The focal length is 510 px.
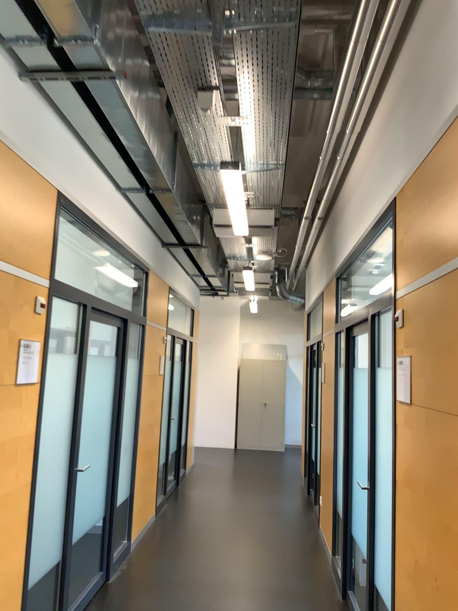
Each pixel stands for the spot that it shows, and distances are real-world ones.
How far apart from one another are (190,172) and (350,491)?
283cm

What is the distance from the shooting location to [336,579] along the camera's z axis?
413 centimetres

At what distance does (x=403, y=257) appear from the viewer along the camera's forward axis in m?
2.28

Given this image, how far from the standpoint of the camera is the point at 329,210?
4.86 meters

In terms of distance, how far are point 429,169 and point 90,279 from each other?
222 cm

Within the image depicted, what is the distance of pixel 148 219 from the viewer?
4.61 meters

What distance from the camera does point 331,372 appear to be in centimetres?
450

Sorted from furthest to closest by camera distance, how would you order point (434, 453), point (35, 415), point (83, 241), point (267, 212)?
point (267, 212)
point (83, 241)
point (35, 415)
point (434, 453)

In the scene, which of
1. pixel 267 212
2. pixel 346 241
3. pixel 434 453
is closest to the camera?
pixel 434 453

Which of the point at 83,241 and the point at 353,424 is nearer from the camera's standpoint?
the point at 83,241

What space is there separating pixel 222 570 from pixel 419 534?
276cm

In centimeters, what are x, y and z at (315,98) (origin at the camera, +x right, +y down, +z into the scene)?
(66, -152, 387)

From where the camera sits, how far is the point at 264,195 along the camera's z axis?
4.43 meters

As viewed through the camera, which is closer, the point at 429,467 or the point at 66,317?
the point at 429,467

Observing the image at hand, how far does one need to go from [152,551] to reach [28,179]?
140 inches

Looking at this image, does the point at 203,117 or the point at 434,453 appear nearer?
the point at 434,453

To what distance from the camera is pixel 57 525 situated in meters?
2.94

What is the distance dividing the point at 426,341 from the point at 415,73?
116cm

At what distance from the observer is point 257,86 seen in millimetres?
2775

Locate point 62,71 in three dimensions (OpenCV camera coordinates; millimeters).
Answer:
(-758, -1037, 2330)

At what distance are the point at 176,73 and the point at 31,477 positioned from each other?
223cm

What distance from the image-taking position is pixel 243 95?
2883mm

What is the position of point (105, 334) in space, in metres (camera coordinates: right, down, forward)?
(-0.92, 0.26, 3.80)
